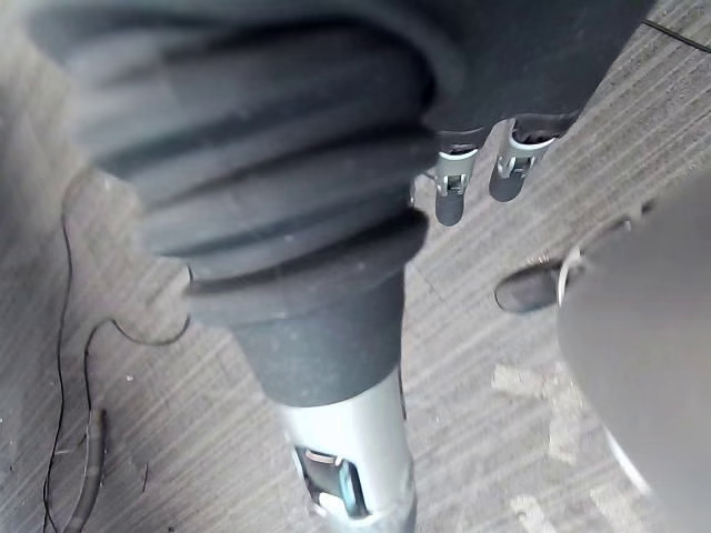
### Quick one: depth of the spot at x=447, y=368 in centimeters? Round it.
63 centimeters

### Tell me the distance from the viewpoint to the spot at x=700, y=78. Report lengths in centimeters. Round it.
47 centimeters

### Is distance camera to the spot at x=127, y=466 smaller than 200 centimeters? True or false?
True

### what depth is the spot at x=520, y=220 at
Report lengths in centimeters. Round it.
56 centimeters

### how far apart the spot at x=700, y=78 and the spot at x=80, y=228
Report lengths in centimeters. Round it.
142 centimeters

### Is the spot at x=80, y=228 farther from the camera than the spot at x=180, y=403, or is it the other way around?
The spot at x=80, y=228

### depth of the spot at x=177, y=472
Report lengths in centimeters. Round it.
86 centimeters

